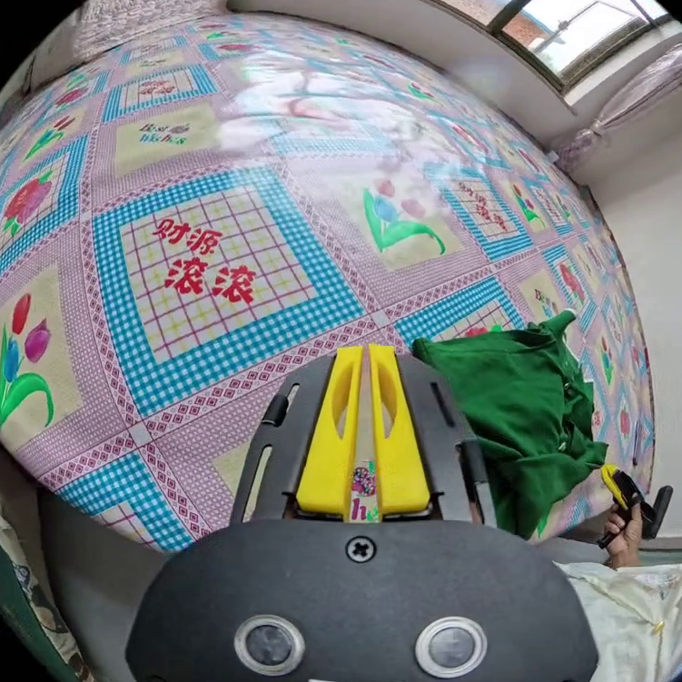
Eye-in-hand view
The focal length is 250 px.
I'm trying to figure out if the spot at column 175, row 412 or the spot at column 426, row 479 is closer to the camera. Which?
the spot at column 426, row 479

I'm trying to figure out if the spot at column 443, row 482 or the spot at column 151, row 419 is closer to the camera. Which?
the spot at column 443, row 482

I'm trying to figure out if the spot at column 315, row 157 or the spot at column 449, row 462 is closer to the camera. Which?
the spot at column 449, row 462

Next, the distance between the spot at column 192, row 530 and the spot at column 175, row 412. Roughly is fine.
approx. 0.11 m

